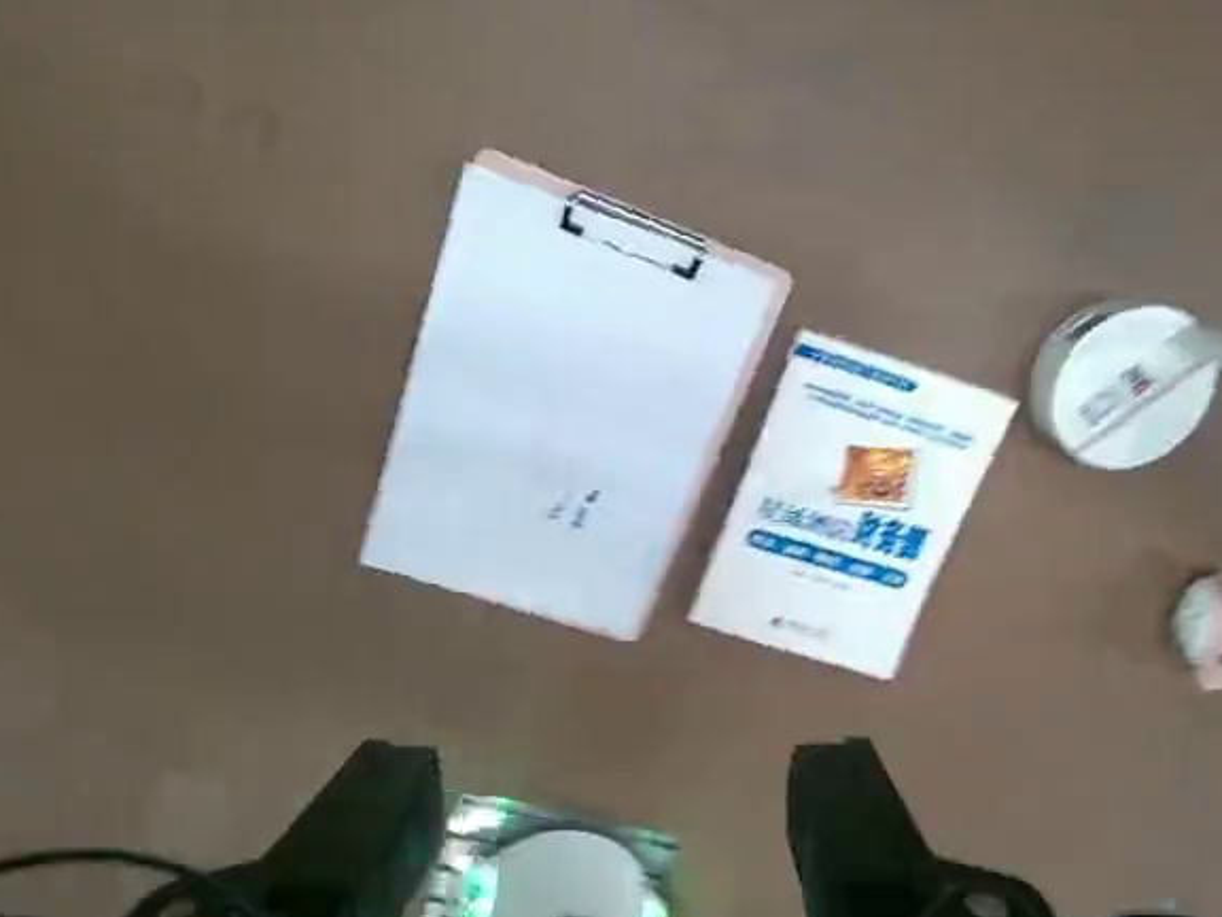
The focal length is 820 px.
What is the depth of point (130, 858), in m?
0.711
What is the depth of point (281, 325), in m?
0.553
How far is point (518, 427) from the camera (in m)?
0.584
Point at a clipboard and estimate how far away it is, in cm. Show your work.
Location: (592, 340)
Opposite edges: (501, 604), (632, 209)
Apparent size = sqrt((632 - 501)^2 + (604 - 209)^2) = 416 px
Actual size ≈ 30.7 cm
Depth = focal length * actual size / apparent size = 820 * 30.7 / 416 = 60.5 cm
